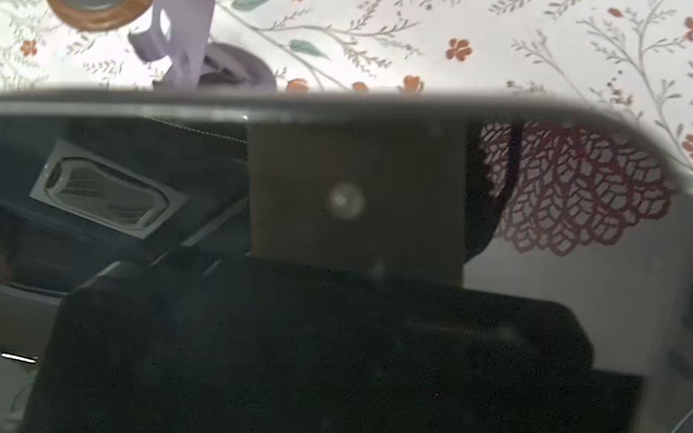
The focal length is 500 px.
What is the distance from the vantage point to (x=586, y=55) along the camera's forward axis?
346mm

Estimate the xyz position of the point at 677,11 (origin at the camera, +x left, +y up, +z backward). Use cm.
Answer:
(-20.6, 12.2, -35.8)

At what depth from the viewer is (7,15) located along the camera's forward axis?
1.125 ft

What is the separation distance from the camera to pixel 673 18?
1.168 feet

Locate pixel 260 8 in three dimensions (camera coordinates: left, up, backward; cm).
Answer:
(6.4, 13.8, -35.1)

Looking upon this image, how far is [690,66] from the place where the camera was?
13.60 inches

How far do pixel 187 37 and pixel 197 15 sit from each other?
19mm

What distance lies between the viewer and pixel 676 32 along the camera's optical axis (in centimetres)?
35.3

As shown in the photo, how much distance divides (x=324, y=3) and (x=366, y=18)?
31 mm

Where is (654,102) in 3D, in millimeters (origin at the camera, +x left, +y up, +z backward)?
(-183, 65, -337)

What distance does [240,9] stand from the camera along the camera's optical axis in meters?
0.35

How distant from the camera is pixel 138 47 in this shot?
0.901ft

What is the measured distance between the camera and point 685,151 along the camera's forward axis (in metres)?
0.33

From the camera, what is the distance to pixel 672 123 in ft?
1.09
